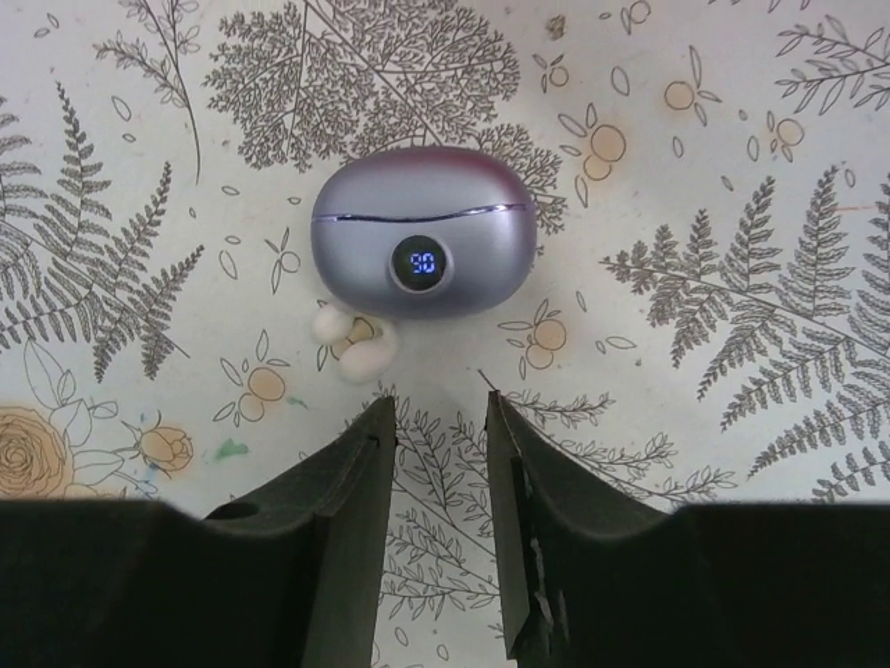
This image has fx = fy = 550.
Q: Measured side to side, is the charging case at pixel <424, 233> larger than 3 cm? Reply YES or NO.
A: YES
